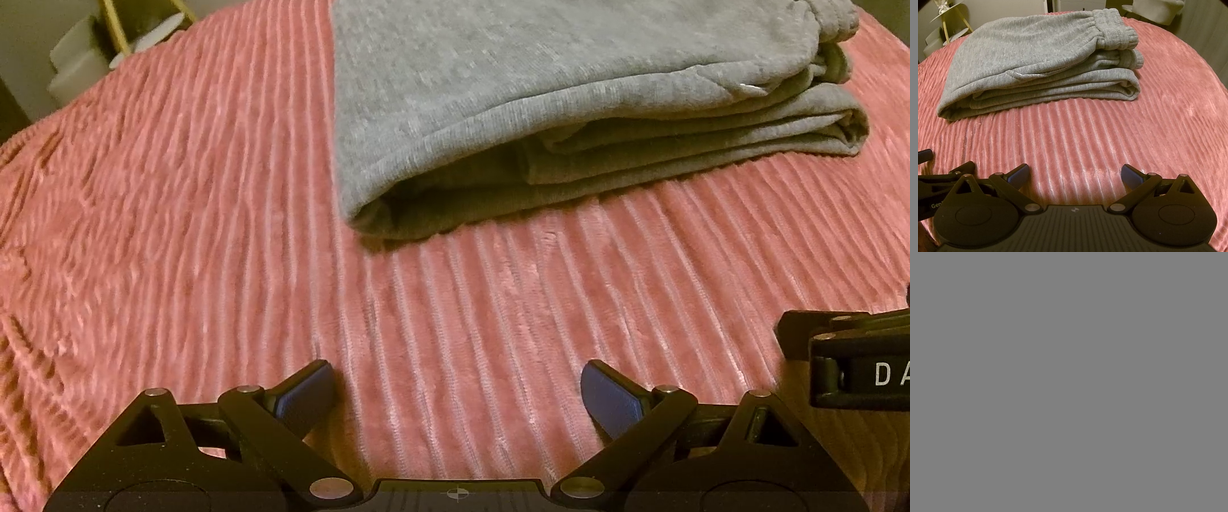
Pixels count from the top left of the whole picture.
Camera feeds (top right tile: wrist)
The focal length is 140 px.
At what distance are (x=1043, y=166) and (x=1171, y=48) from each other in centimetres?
48.3

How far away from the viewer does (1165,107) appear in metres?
0.229

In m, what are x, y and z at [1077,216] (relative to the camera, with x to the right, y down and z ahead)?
(0.001, 0.034, 0.051)

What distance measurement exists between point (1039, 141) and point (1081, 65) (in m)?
0.115

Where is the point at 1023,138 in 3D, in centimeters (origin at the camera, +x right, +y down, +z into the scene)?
(-7.1, 0.8, 18.8)

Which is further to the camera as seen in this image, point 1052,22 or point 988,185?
point 1052,22

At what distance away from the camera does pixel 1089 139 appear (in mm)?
191

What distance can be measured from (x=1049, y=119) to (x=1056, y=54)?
0.090 m

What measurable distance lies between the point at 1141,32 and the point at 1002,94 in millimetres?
437

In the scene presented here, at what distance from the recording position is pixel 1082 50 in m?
0.160

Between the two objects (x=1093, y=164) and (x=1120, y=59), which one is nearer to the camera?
(x=1093, y=164)

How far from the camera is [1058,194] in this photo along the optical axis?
0.151m

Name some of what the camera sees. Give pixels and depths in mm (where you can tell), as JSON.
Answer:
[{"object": "pale chair", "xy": [1160, 9]}, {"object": "elastic waistband", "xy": [1113, 29], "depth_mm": 172}]

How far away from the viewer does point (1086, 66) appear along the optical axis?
0.603 feet

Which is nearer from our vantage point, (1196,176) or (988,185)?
(988,185)

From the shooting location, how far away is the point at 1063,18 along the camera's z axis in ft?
0.757

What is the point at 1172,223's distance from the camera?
0.126ft

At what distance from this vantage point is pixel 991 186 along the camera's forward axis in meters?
0.071
